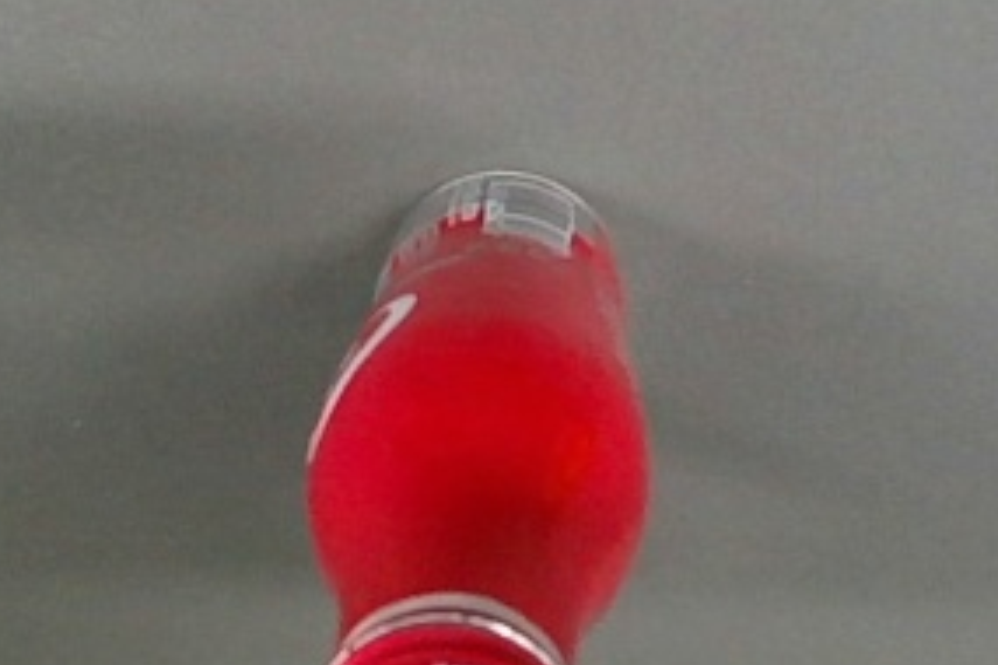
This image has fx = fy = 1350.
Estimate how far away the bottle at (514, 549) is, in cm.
17.6
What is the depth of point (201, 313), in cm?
30.6
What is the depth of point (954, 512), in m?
0.32
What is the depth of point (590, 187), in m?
0.30
